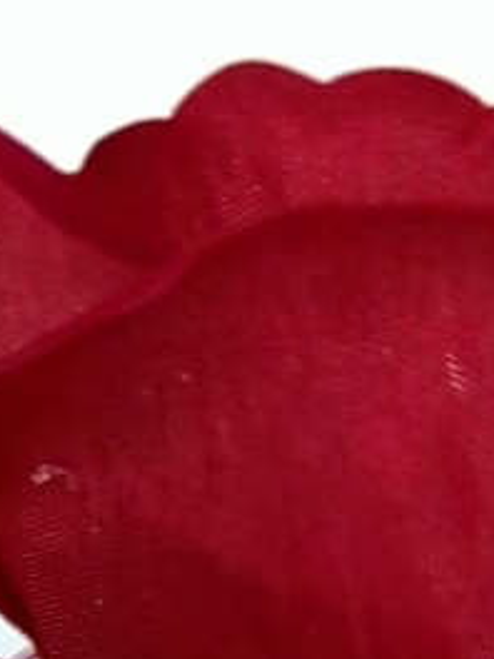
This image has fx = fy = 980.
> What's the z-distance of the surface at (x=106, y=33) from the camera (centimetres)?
24.3
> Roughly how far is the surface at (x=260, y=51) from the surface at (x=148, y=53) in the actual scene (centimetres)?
2.7
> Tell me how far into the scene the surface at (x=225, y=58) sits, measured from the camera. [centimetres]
23.1
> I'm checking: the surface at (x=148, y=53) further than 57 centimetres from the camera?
No
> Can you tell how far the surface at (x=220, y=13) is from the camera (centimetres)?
23.3
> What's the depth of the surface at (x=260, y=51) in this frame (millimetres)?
228
